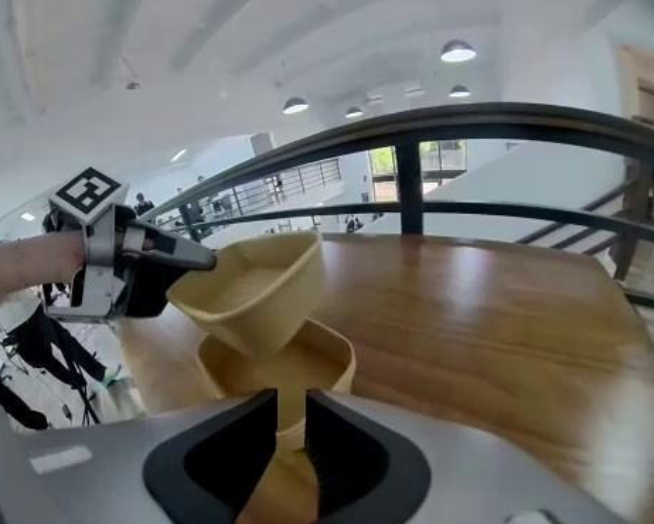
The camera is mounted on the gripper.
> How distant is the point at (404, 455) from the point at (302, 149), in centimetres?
70.9 cm
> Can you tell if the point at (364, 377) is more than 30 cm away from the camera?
no
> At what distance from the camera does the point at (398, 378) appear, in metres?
0.201 m
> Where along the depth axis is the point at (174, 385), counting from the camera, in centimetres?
21.7 cm
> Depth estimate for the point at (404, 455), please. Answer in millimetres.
48 mm
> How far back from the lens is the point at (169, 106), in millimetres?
2878 mm
